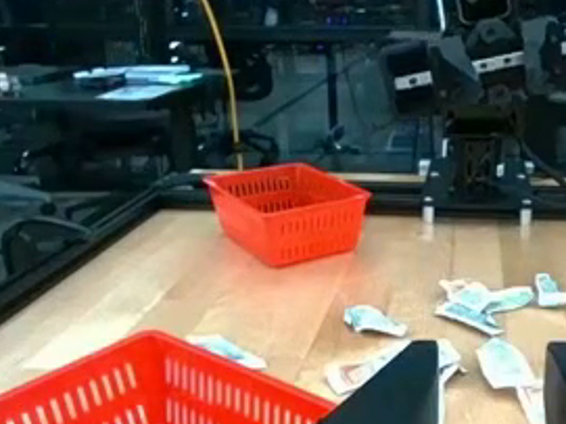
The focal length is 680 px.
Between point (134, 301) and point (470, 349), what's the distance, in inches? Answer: roughly 11.0 in
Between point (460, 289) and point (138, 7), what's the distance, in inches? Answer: roughly 130.0 in
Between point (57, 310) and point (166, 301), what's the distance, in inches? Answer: roughly 3.2 in
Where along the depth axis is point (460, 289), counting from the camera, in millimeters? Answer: roughly 552 mm
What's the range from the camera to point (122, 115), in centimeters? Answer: roughly 200.5 cm
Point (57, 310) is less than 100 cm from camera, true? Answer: yes
